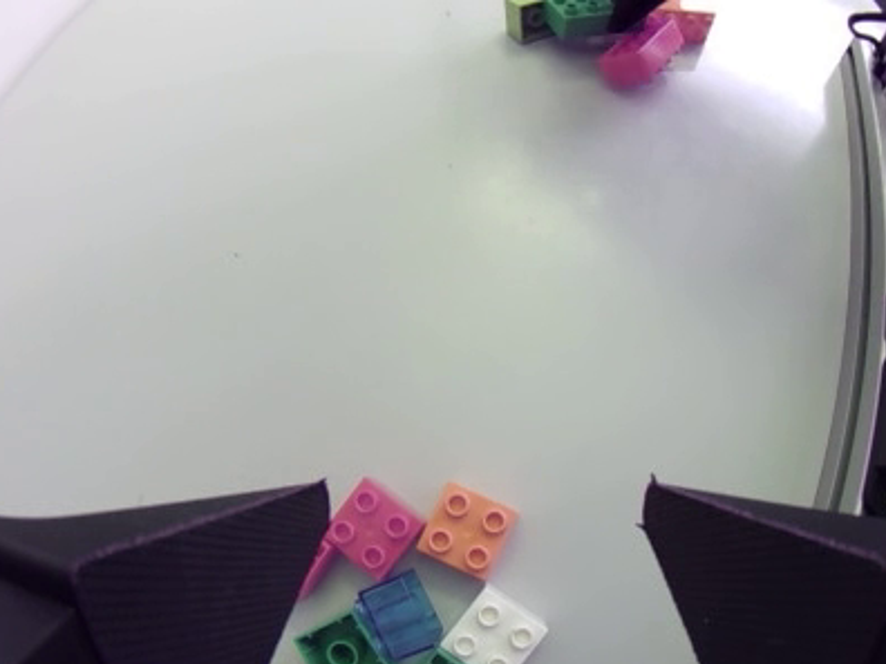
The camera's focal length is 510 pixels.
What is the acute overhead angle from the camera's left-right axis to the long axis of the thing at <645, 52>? 50 deg
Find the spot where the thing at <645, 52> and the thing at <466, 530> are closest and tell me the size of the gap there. 25 cm
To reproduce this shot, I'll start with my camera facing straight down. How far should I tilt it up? 21 deg
